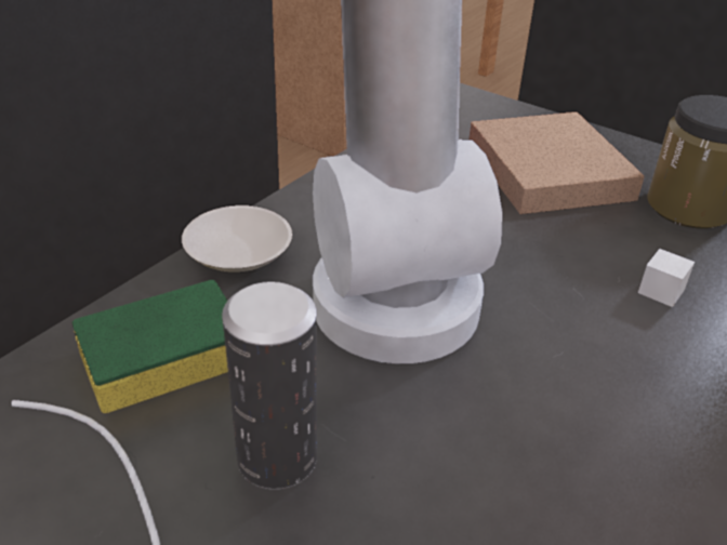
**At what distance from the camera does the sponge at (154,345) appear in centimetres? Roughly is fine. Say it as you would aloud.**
fifty-five centimetres

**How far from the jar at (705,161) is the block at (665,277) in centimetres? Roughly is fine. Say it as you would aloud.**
fourteen centimetres

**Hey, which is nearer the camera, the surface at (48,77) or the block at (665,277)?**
the block at (665,277)

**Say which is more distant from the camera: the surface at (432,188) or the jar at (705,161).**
the jar at (705,161)

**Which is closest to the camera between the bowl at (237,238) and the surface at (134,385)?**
the surface at (134,385)

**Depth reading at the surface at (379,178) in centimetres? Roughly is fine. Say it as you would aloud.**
fifty-four centimetres

